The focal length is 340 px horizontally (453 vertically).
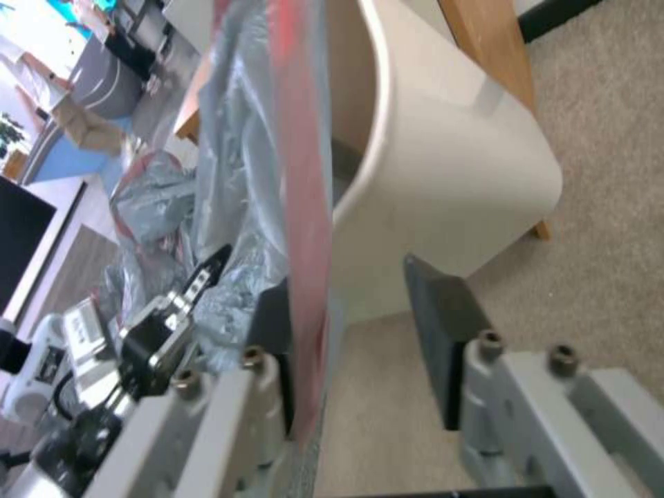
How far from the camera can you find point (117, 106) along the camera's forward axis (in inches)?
172.38

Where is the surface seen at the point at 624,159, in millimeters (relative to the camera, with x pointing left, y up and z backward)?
(-443, 103, -511)

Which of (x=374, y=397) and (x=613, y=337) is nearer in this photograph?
(x=613, y=337)

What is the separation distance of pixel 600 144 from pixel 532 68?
195mm

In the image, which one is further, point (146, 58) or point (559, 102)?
point (146, 58)

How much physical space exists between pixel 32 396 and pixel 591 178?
2584mm

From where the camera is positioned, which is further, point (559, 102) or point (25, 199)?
point (25, 199)

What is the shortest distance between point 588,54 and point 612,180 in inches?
8.53

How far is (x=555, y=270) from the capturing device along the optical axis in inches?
20.15

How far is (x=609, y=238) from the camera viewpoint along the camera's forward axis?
0.48m

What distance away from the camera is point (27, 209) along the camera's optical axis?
13.604ft

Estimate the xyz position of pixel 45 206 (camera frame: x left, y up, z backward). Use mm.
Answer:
(3758, 424, -4368)

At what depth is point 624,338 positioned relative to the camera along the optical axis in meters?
0.43

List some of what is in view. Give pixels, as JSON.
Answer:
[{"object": "cream rectangular bin", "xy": [449, 180]}]

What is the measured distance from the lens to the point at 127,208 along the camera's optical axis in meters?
0.92

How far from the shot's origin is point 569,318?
1.555ft

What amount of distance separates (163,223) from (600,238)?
1.01 metres

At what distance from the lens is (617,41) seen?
1.923 feet
